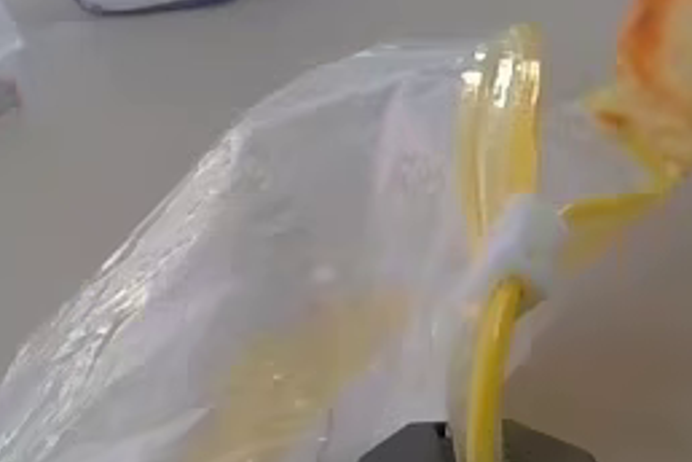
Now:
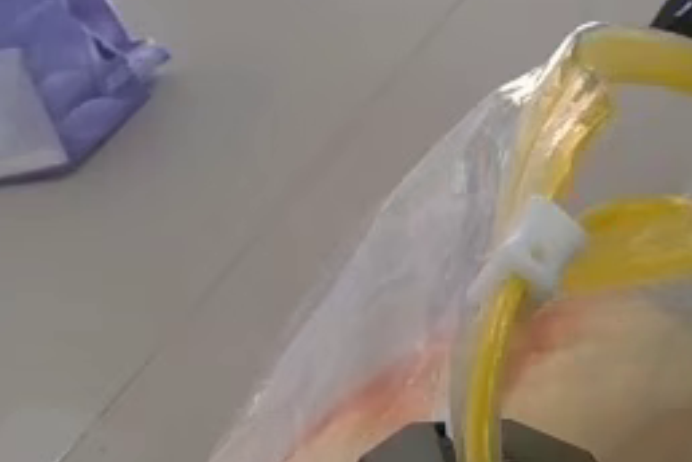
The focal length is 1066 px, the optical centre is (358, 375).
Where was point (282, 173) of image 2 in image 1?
[437, 3]
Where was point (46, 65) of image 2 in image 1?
out of view
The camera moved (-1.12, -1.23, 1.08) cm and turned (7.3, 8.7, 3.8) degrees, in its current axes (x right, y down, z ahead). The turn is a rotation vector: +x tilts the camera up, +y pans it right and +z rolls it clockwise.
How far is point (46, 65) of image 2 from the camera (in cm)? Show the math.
Match in image 1: out of view, so can't triangulate
Depth: about 43.5 cm
